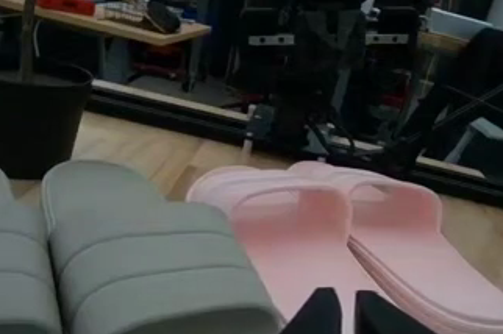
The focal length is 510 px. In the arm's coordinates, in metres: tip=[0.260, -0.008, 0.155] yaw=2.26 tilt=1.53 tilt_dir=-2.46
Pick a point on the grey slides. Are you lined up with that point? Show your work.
Grey slides: at (32, 272)
Where the gripper would land if lowered straight down: below the picture
Gap right in the picture ≈ -0.105 m
Gap up in the picture ≈ 0.082 m
Picture right, in the arm's axes = (cos(yaw), sin(yaw)) = (cos(2.26), sin(2.26)) = (-0.636, 0.772)
Picture up, in the arm's axes = (-sin(yaw), cos(yaw)) = (-0.772, -0.636)
Move = gap right · picture right + gap up · picture up = -0.105 · (-0.636, 0.772) + 0.082 · (-0.772, -0.636) = (0.003, -0.133) m
Target = tip + move = (0.260, -0.008) + (0.003, -0.133) = (0.263, -0.141) m
Length of the move = √(0.003² + (-0.133)²) = 0.133 m
Lined up (within 0.02 m)? 0.133 ≥ 0.02, so no
